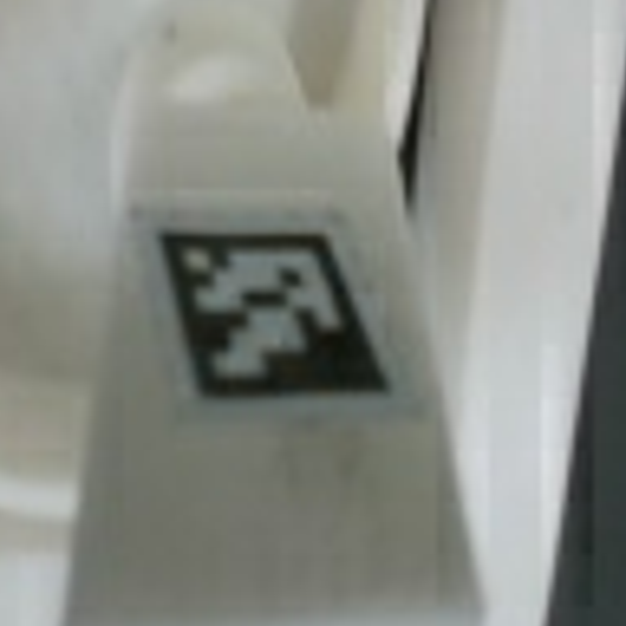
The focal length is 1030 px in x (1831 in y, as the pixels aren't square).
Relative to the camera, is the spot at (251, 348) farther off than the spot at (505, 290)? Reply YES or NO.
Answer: NO.
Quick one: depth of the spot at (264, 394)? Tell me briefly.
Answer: The spot at (264, 394) sits about 99 millimeters away.
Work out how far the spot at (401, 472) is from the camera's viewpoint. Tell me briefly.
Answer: Its depth is about 94 millimeters.
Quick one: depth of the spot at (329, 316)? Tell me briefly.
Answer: It's roughly 107 millimeters from the lens.
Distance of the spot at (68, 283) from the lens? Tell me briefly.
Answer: It's about 167 millimeters away.
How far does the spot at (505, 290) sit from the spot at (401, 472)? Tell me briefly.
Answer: About 71 millimeters apart.
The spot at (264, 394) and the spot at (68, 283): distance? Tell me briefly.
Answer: The distance is about 77 millimeters.
